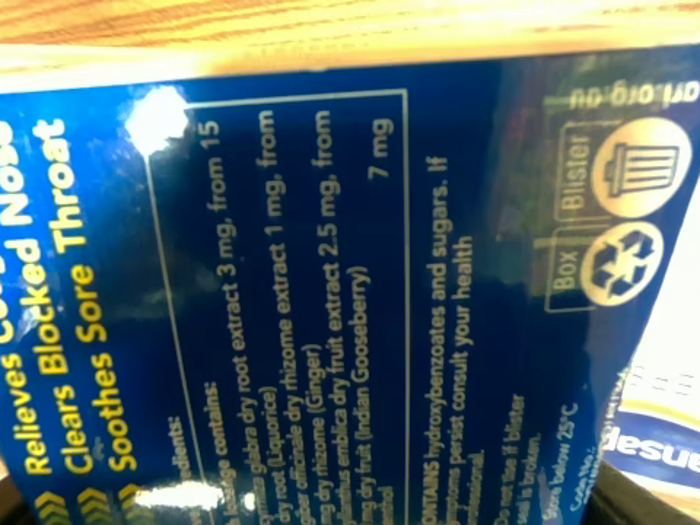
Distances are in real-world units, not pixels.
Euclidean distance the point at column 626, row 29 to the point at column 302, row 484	20 centimeters
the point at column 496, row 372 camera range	6 centimeters
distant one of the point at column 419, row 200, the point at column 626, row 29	the point at column 626, row 29
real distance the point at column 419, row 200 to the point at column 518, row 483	4 centimeters
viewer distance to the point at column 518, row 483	6 centimeters
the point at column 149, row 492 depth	6 centimeters
